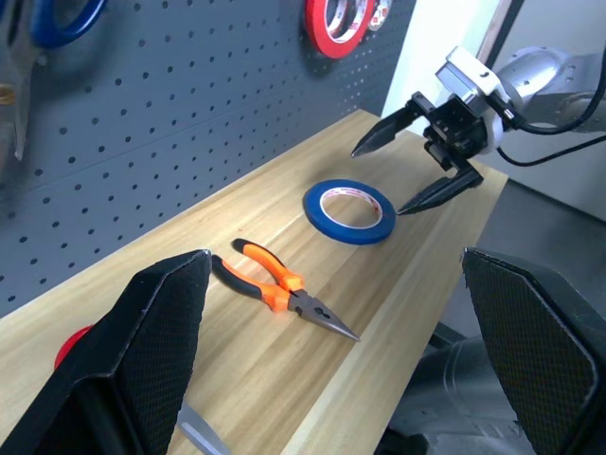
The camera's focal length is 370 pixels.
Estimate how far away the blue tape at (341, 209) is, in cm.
45.4
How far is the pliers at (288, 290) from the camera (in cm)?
35.2
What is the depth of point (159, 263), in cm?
8.5
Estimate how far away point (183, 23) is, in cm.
29.8
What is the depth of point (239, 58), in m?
0.371
